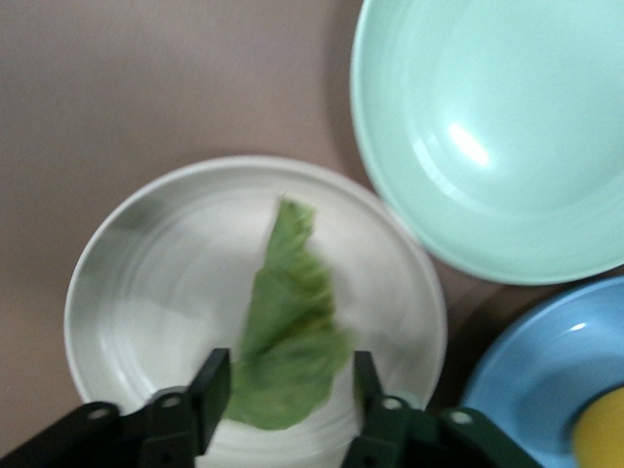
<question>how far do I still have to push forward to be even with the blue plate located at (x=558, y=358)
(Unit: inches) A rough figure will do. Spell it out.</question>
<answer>Two inches.</answer>
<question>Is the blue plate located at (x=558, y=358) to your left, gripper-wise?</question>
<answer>Nope.</answer>
